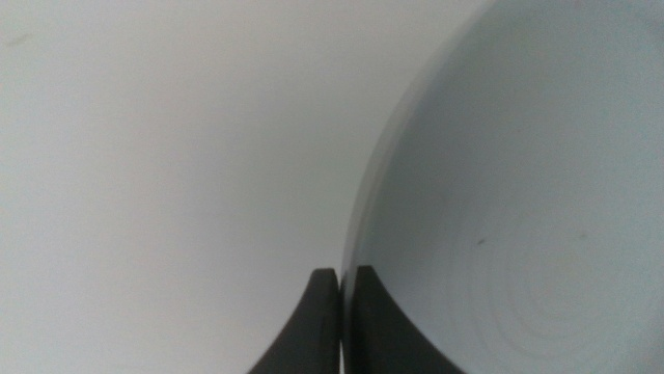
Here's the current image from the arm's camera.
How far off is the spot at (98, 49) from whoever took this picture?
about 18.0 centimeters

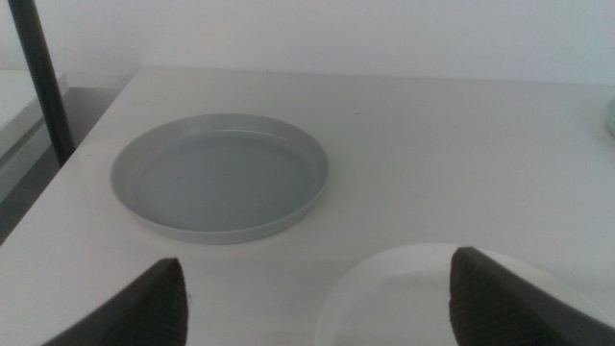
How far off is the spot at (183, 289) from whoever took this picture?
about 11.7 centimeters

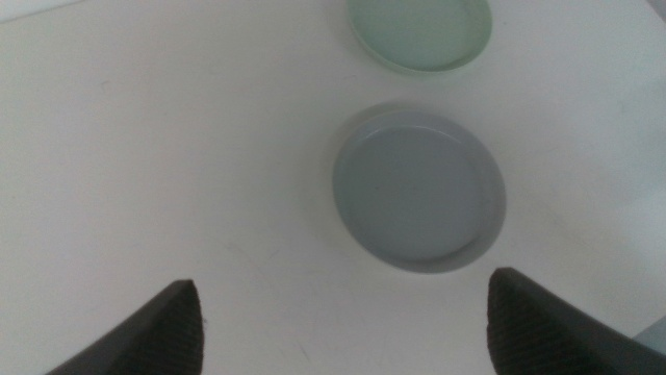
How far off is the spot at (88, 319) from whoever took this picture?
about 42.8 centimeters

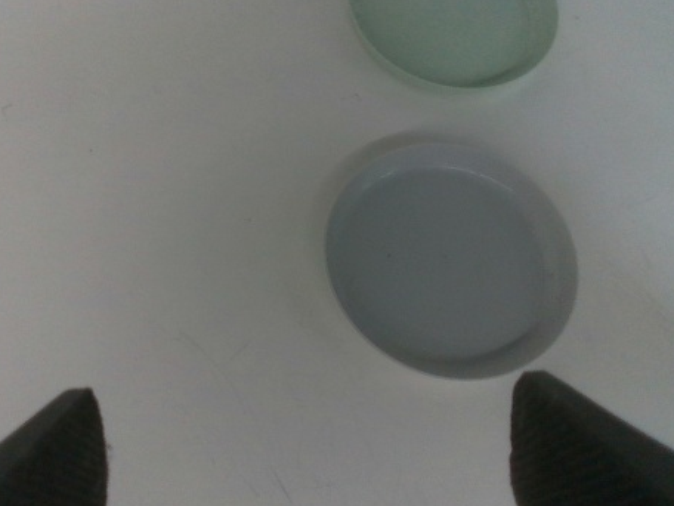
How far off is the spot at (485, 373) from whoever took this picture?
about 47.9 centimeters

